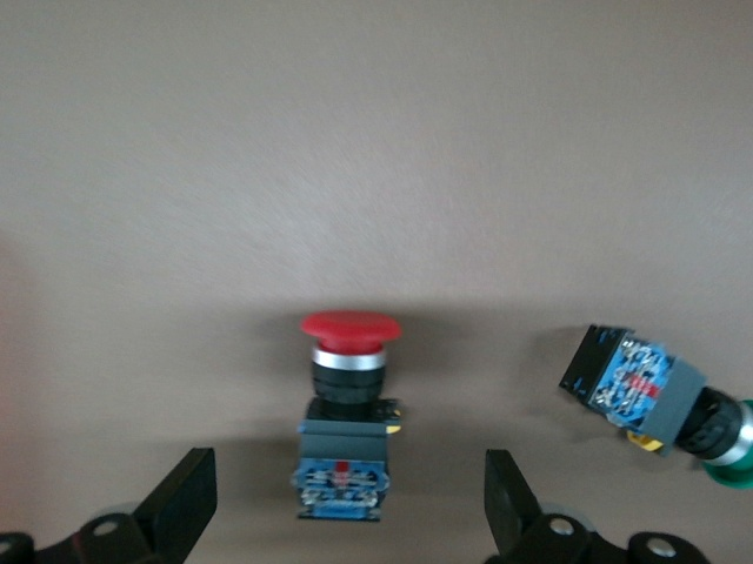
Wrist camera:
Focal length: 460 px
The approach-axis offset between the TCP and the red button at (x=344, y=389) is 1 cm.
The alignment correction needed for the red button at (x=344, y=389) in the gripper's frame is 0 cm left and 2 cm up.
